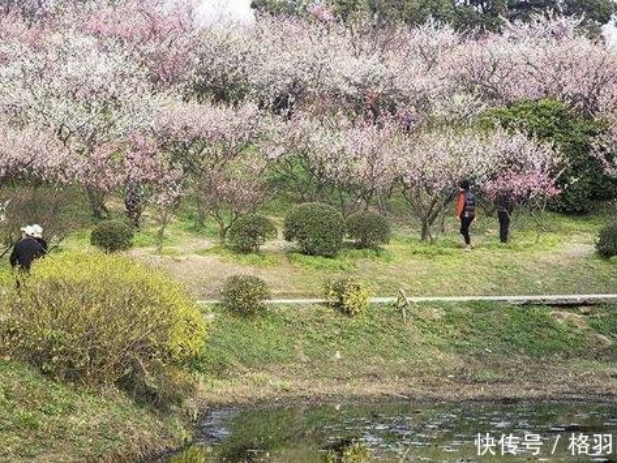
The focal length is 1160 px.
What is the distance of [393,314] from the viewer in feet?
106

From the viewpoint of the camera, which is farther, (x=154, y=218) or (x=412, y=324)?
(x=154, y=218)

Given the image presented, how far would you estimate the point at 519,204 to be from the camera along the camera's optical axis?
47351 mm

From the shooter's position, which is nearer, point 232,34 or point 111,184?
point 111,184

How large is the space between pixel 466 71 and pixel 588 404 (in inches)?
1354

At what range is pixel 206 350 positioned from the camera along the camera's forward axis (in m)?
28.2

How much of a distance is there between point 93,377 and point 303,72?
35559 mm

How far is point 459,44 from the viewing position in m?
69.6

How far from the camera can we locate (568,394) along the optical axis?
2702 cm

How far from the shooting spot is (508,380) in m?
28.7

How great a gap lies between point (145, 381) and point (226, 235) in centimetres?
1656

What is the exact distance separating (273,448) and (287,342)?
870 centimetres

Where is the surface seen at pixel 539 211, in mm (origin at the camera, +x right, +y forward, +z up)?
(9896, 49642, 839)

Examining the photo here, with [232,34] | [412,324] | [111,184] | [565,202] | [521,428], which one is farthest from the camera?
[232,34]

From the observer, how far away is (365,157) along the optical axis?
143 feet

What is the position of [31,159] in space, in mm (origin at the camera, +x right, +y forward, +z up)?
(-9051, 37773, 2348)

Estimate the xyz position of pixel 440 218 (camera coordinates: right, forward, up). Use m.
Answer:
(5.50, 48.33, 0.54)

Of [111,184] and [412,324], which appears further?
[111,184]

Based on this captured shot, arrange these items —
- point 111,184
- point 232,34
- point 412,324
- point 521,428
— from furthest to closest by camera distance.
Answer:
point 232,34 → point 111,184 → point 412,324 → point 521,428

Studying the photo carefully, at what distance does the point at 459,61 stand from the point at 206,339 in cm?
3444

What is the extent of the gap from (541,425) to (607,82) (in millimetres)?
33114

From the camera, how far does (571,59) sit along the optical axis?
55.0 m

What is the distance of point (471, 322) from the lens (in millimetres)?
32506
